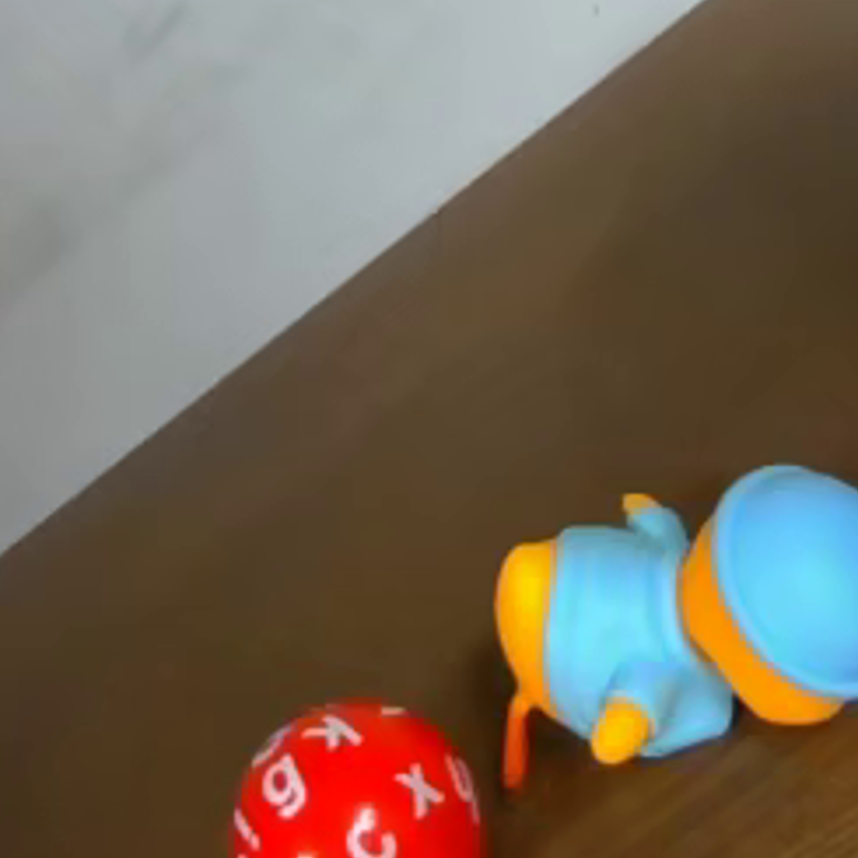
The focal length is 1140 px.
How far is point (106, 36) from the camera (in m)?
0.574
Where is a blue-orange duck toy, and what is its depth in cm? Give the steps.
Location: (660, 628)
Endpoints: (675, 517), (721, 733)
Size in pixels = √((721 − 675)² + (733 − 517)²) = 221 px
Actual size ≈ 5.5 cm
Distance from the camera = focal length × actual size / size in pixels = 1140 × 5.5 / 221 = 28.4 cm
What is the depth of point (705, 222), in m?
0.458
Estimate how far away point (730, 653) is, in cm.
26.1
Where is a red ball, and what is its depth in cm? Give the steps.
Location: (355, 842)
Endpoints: (236, 808), (478, 808)
Size in pixels = 478 − 236 = 242 px
Actual size ≈ 5.9 cm
Distance from the camera = focal length × actual size / size in pixels = 1140 × 5.9 / 242 = 27.8 cm
